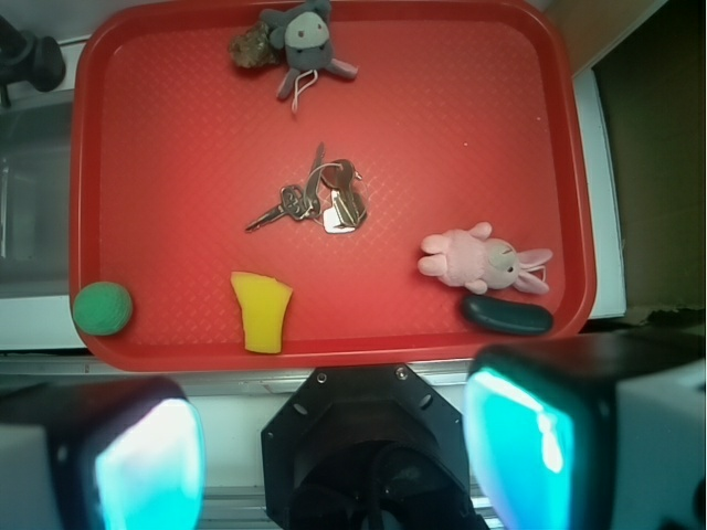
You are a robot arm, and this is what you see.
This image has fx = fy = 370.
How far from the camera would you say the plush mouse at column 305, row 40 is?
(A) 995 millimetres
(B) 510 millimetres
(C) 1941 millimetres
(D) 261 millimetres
(D)
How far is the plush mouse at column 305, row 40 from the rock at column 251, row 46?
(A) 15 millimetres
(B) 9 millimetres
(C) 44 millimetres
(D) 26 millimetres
(C)
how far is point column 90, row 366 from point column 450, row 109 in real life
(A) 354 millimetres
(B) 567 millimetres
(A)
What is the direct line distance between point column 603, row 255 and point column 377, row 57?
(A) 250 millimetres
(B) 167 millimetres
(A)
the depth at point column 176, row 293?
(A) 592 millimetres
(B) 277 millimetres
(B)
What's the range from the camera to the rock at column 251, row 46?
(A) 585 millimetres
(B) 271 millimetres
(B)
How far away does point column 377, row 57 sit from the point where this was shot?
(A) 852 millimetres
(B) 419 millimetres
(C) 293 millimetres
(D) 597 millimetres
(C)
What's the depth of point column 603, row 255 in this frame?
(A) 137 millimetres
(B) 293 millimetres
(B)
